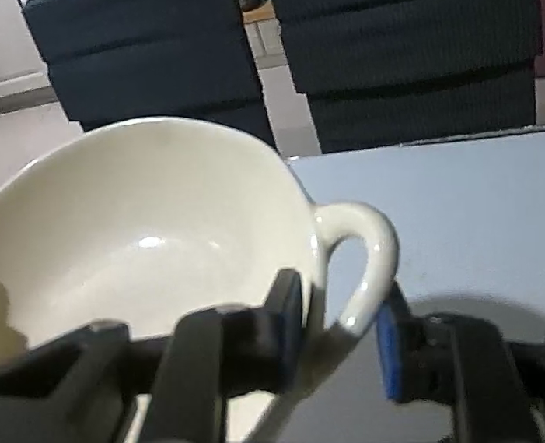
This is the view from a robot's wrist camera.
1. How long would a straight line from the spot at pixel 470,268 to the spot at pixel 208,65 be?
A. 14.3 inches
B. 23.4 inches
B.
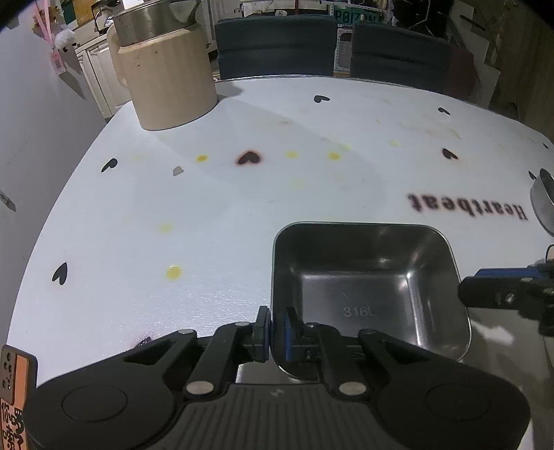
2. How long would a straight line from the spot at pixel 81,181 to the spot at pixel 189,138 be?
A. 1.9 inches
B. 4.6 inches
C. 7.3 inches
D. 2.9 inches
C.
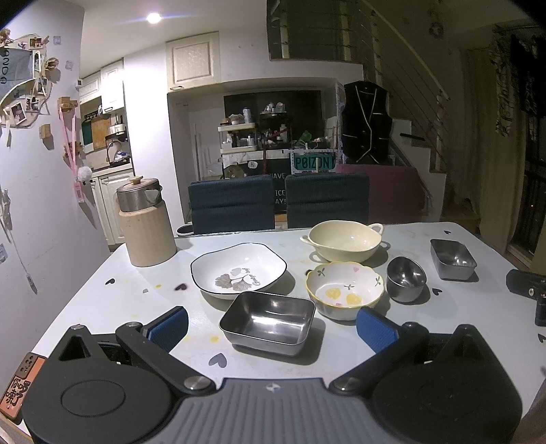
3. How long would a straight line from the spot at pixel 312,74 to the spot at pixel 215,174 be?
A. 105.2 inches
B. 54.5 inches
B.
